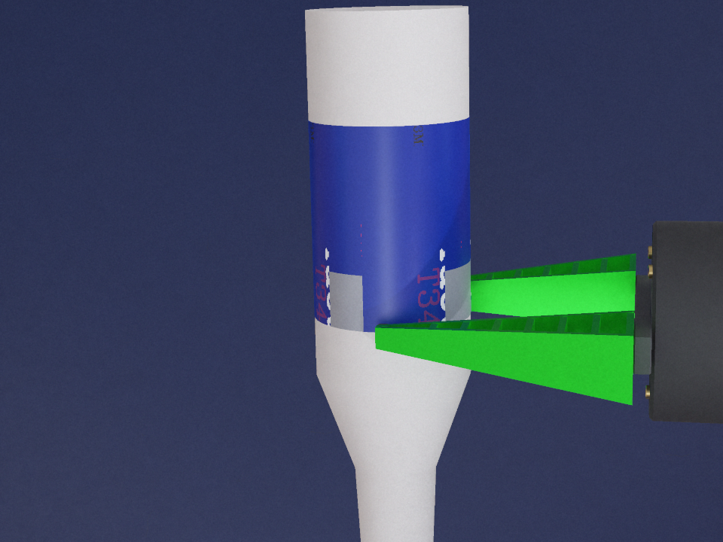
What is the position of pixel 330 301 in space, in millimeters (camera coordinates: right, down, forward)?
(-12, 11, 506)

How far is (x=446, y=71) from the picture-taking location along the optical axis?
1.593 feet

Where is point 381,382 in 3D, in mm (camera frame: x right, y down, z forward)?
(7, 41, 502)

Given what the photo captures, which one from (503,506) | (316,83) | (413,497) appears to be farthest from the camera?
(503,506)

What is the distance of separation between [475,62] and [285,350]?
0.470 meters

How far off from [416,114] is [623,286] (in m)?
0.119

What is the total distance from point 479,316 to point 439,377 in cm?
92.3

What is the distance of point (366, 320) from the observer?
19.62 inches

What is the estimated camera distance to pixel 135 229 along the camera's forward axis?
4.973ft

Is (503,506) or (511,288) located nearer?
(511,288)

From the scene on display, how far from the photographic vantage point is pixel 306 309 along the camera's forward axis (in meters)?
1.440

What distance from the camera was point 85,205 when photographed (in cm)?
154.1

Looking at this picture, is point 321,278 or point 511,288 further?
point 511,288

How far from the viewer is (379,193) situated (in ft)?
1.598

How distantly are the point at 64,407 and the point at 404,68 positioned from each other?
97.4cm

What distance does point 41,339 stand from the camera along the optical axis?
1.429 m

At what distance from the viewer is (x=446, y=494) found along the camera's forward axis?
129.8cm

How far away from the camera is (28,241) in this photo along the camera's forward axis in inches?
59.52

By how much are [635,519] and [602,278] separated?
78.6cm

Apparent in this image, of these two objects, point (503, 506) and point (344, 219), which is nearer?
point (344, 219)

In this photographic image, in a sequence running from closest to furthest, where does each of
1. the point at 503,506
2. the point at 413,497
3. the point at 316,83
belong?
the point at 316,83
the point at 413,497
the point at 503,506

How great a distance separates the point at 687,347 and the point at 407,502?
0.417 ft

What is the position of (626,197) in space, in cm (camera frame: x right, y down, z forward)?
(29.4, -8.1, 151.6)
